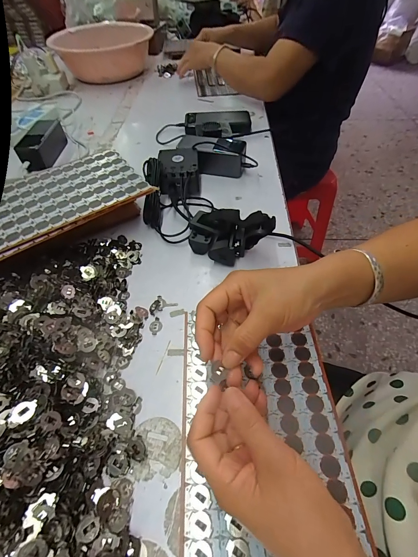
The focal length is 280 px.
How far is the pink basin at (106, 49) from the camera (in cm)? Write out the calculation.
Edge pixels: (48, 47), (153, 31)
Physical span ≈ 37.5 cm
Span in pixels = √((153 - 48)² + (47 - 31)²) = 106 px
Depth = focal length · physical span / span in pixels = 280 · 37.5 / 106 = 99.1 cm
